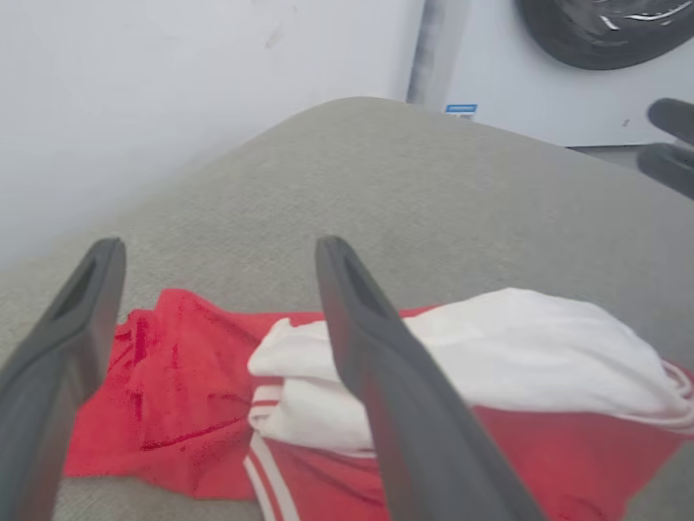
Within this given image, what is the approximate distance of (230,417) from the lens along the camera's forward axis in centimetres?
23.7

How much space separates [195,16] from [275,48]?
14.8 cm

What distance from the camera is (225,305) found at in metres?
0.32

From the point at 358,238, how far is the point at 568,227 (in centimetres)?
17.9

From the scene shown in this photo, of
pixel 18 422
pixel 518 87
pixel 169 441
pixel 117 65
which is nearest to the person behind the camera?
pixel 18 422

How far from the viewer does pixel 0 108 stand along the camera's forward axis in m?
0.40

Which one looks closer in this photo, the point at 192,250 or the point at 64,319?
the point at 64,319

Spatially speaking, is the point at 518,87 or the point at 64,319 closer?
the point at 64,319

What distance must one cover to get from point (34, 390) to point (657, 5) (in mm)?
1226

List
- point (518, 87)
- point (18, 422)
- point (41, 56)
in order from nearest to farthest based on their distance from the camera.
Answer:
point (18, 422), point (41, 56), point (518, 87)

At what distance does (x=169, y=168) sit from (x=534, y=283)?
0.44 meters

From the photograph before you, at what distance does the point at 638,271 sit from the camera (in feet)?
1.34

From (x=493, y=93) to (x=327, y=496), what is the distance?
3.180ft

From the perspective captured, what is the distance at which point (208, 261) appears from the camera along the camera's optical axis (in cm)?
35.4

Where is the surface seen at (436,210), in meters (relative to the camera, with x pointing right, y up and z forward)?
(0.075, 0.044, 0.440)

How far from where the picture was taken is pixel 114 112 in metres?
0.50

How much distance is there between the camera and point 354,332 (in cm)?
8.7

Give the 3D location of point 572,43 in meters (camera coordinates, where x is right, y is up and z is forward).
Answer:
(0.420, 0.411, 0.976)

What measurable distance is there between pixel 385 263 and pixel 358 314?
0.933 feet

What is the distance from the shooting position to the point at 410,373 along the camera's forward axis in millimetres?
78

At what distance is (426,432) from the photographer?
0.07 meters

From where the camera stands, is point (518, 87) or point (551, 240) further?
point (518, 87)

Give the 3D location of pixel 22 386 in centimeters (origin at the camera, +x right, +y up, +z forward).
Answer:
(-4.6, -1.9, 6.4)
